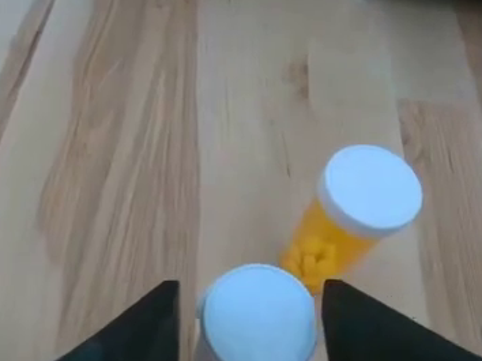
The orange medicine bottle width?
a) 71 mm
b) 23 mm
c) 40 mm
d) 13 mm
b) 23 mm

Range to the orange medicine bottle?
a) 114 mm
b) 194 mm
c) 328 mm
a) 114 mm

